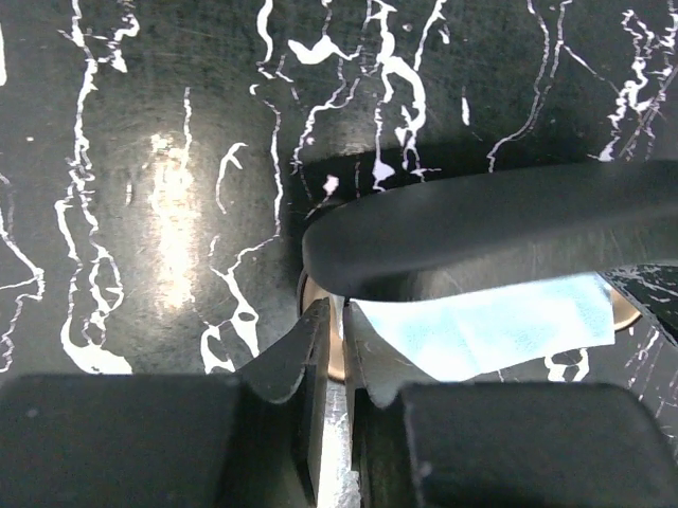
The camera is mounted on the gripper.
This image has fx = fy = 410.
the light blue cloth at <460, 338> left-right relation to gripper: Right.
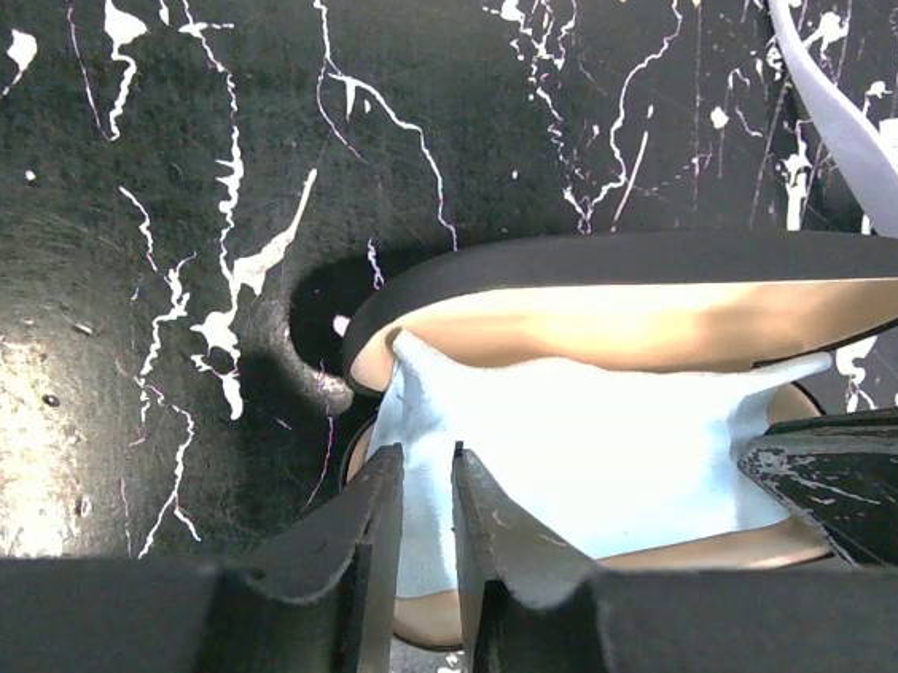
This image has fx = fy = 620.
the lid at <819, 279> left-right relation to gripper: Right.
